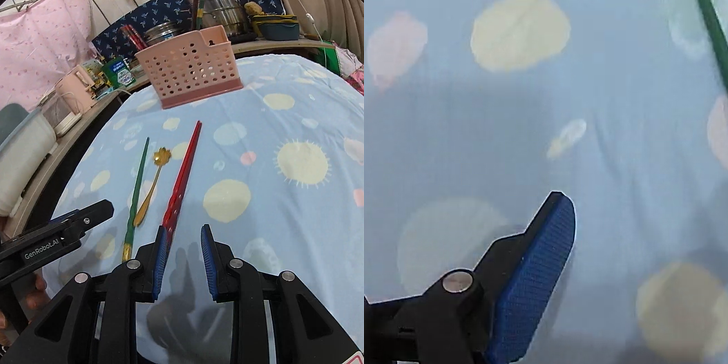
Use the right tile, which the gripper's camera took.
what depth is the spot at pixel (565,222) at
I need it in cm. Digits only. 12.3
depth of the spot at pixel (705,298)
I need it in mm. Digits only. 134
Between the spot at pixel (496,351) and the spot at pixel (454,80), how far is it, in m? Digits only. 0.131
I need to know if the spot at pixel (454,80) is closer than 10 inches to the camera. yes
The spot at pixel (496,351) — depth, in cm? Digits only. 7.9
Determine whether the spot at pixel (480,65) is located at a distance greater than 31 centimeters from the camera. no
